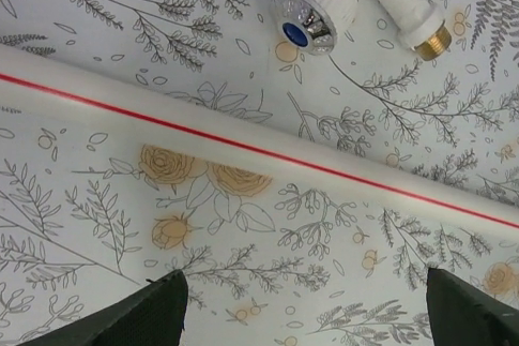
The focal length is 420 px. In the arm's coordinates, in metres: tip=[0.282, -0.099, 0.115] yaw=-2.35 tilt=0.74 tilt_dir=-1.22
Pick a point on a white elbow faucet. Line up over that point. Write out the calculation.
White elbow faucet: at (315, 5)
Spot straight below the gripper: (244, 225)
Error right in the picture ≈ 0.028 m
Error up in the picture ≈ 0.111 m
Picture right, in the arm's axes = (cos(yaw), sin(yaw)) = (cos(-2.35), sin(-2.35)) = (-0.703, -0.711)
Picture up, in the arm's axes = (-sin(yaw), cos(yaw)) = (0.711, -0.703)
Move = error right × picture right + error up × picture up = 0.028 × (-0.703, -0.711) + 0.111 × (0.711, -0.703) = (0.059, -0.098) m
New position = tip + move = (0.282, -0.099) + (0.059, -0.098) = (0.341, -0.197) m
Length of the move = √(0.059² + (-0.098)²) = 0.114 m
Lined up before the move (within 0.02 m)? 0.114 ≥ 0.02, so no
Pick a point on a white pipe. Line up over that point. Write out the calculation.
White pipe: at (262, 155)
Spot straight below the gripper: (244, 225)
Error right in the picture ≈ 0.006 m
Error up in the picture ≈ 0.041 m
Picture right, in the arm's axes = (cos(yaw), sin(yaw)) = (cos(-2.35), sin(-2.35)) = (-0.703, -0.711)
Picture up, in the arm's axes = (-sin(yaw), cos(yaw)) = (0.711, -0.703)
Move = error right × picture right + error up × picture up = 0.006 × (-0.703, -0.711) + 0.041 × (0.711, -0.703) = (0.025, -0.033) m
New position = tip + move = (0.282, -0.099) + (0.025, -0.033) = (0.307, -0.132) m
Length of the move = √(0.025² + (-0.033)²) = 0.041 m
Lined up before the move (within 0.02 m)? 0.041 ≥ 0.02, so no
